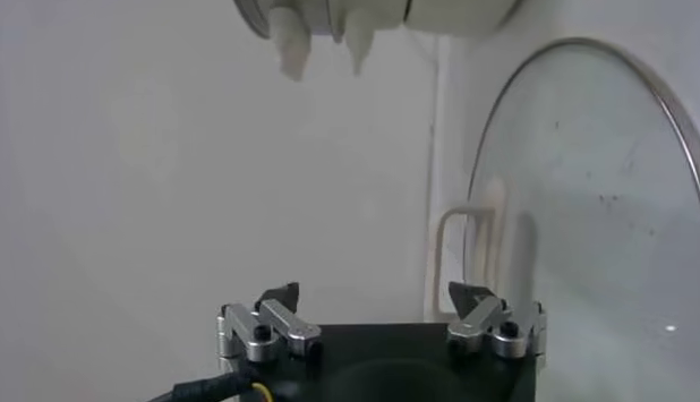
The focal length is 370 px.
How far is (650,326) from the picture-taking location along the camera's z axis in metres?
0.15

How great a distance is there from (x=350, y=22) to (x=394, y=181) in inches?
14.89

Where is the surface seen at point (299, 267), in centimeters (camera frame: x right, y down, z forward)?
(-9.1, 12.1, 67.6)

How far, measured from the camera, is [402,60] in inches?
24.00

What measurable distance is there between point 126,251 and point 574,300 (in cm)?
72.3

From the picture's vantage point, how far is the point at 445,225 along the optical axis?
1.681ft

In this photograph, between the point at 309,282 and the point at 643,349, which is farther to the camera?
the point at 309,282

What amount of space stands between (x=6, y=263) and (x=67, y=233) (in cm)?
13.1

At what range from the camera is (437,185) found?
57.6 cm

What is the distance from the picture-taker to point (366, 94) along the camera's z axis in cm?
62.1

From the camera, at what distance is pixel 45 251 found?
685 millimetres

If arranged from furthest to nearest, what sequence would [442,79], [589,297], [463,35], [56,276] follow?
[56,276]
[442,79]
[463,35]
[589,297]

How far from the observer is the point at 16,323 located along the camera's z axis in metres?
0.71

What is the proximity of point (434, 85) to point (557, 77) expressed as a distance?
1.308 ft

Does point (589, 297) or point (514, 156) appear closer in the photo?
point (589, 297)

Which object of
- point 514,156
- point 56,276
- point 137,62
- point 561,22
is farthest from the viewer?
point 56,276

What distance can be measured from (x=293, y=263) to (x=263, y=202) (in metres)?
0.12

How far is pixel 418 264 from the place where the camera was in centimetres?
66.0

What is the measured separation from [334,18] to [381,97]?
345mm

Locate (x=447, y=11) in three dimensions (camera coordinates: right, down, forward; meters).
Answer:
(0.075, -0.145, 0.284)

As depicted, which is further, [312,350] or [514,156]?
[514,156]

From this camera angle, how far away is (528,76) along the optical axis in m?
0.27

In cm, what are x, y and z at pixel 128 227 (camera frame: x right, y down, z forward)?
(-40.3, 4.7, 67.8)
